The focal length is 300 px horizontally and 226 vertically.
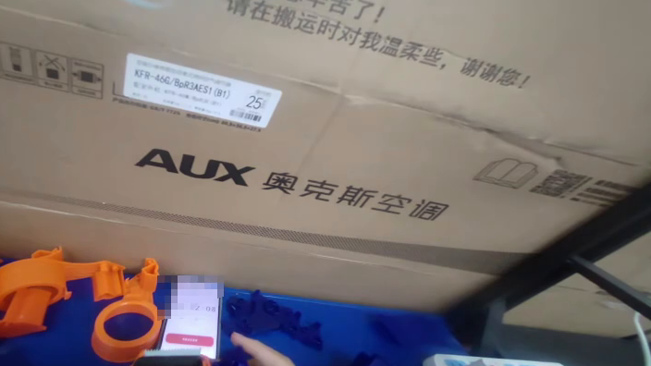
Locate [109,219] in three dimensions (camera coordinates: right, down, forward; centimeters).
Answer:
(-27.7, 6.4, 32.0)

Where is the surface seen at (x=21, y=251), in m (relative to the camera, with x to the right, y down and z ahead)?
(-0.456, 0.140, 0.329)

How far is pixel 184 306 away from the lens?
373mm

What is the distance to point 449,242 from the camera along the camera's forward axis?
485mm

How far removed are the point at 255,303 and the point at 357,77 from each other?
417 mm

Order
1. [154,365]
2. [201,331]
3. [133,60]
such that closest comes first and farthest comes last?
[154,365], [133,60], [201,331]

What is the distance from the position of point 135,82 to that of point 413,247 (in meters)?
0.447

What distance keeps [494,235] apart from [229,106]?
16.61 inches

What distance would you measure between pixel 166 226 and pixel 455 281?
46.0cm

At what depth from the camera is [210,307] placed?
391 mm

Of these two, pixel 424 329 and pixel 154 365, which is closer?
pixel 154 365

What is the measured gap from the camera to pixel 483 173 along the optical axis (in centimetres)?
41.4

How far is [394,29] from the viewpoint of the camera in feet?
0.985

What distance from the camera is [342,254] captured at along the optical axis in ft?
1.501

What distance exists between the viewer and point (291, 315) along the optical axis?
0.439 meters

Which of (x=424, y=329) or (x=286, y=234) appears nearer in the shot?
(x=286, y=234)

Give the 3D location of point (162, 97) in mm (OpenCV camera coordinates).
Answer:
(-152, -109, 252)

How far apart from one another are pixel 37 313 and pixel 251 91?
1.366 ft

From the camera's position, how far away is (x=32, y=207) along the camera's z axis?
0.277 metres

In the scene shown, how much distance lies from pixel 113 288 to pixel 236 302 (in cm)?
18.5

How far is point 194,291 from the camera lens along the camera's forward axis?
1.329 feet

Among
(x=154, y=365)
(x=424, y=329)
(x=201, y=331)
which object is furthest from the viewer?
(x=424, y=329)

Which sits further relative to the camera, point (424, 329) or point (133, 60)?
point (424, 329)
